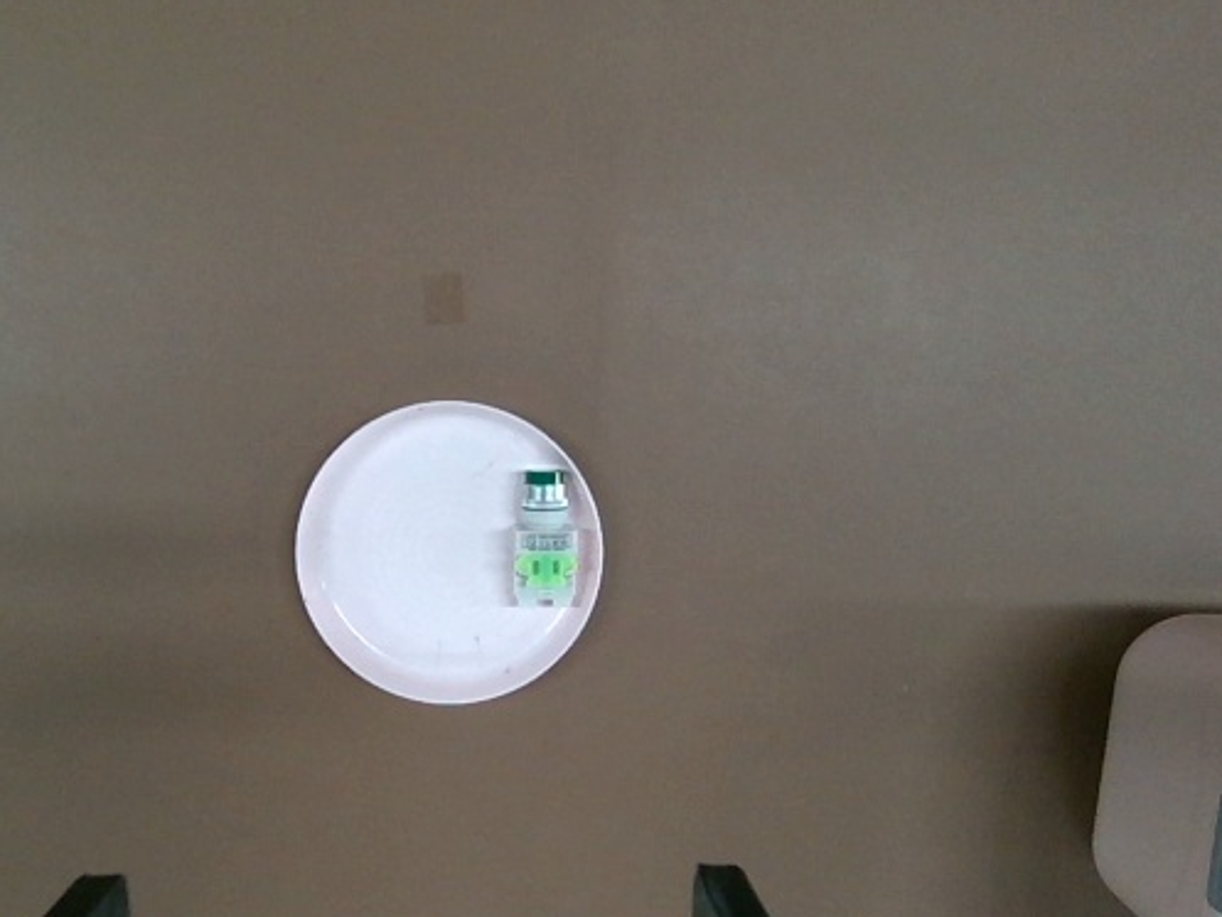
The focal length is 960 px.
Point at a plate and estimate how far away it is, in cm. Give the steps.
Pixel: (411, 583)
Edge pixels: (296, 553), (603, 553)
Size in the image = 603 − 296 = 307 px
Physical size ≈ 18.7 cm
Depth = focal length × physical size / size in the image = 960 × 18.7 / 307 = 58.5 cm
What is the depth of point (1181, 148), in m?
0.562
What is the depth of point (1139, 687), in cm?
56.4
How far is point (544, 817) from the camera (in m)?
0.614
